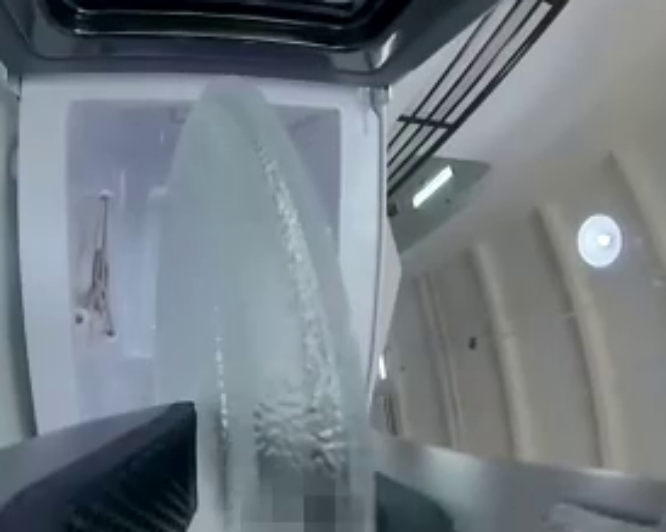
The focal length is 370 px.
what depth is the surface at x=450, y=134 at
Report lengths in feet. Answer: about 11.5 feet
Tell me the distance between the camera and the surface at x=501, y=285. Report lengths in feet. Answer: about 16.3 feet
Range to the surface at x=98, y=30? Report lengths in feet. Answer: about 0.4 feet
Going by depth from the camera, is the surface at x=375, y=163 the nearer one relative to the surface at x=514, y=76? Reply YES or NO. Answer: YES
